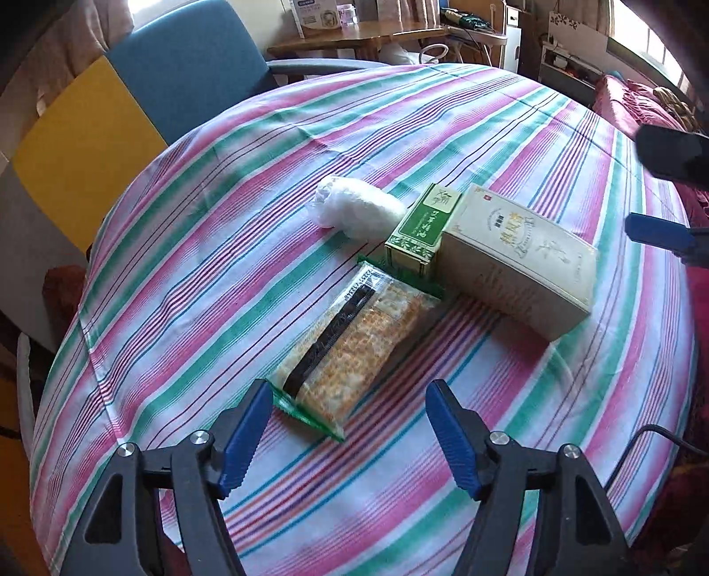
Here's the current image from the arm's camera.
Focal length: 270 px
How far away does point <235, 246> sit from the point where this was shot in cm?
21.9 centimetres
Locate a green box with one point. Not visible? Then just say n/a.
<421, 228>
So how far away from us is the cracker packet in this picture in cm? Not visible? Then just say n/a.
14.5 centimetres
which one is more distant point <473, 453> or the white wad
Not visible? Then just say n/a.
the white wad
What's the depth to the cream box in cm? Not visible? Then just say n/a.
12.1 centimetres
